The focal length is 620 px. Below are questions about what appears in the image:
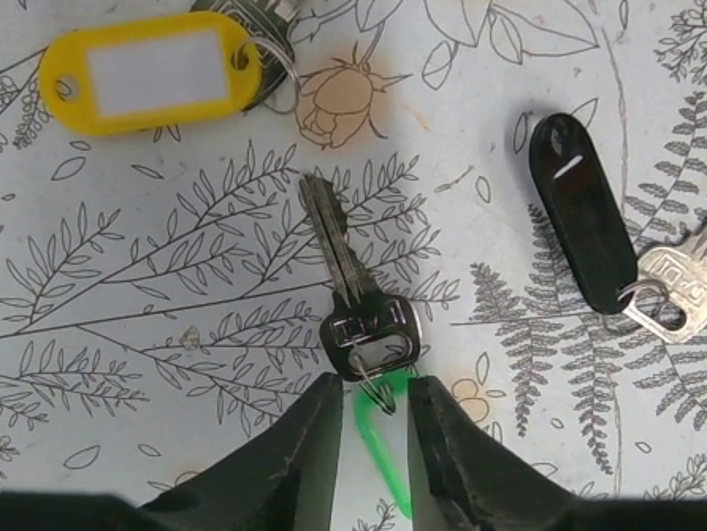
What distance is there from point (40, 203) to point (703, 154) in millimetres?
156

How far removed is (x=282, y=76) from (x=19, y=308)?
8.6 cm

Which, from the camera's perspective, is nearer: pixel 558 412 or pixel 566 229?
pixel 566 229

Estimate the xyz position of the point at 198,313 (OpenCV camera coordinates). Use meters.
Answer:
(-0.038, 0.012, 0.154)

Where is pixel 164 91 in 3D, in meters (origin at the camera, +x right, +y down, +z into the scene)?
(-0.041, -0.038, 0.140)

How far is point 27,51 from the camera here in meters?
0.142

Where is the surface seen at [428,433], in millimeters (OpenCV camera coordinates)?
(13, 28, 102)

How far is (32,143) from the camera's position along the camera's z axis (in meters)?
0.146

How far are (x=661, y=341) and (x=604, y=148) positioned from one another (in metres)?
0.052

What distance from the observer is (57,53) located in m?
0.140

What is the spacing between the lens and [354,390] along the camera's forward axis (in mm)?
158

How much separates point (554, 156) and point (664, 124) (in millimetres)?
31

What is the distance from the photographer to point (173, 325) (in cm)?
15.5

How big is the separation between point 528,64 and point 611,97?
21 millimetres

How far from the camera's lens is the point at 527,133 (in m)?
0.143

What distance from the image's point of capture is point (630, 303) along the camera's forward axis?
0.142 metres

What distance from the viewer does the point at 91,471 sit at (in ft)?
0.540

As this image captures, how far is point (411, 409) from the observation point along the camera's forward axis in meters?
0.151

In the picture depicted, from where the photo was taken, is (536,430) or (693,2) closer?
(693,2)

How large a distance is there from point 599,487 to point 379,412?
6.6 centimetres
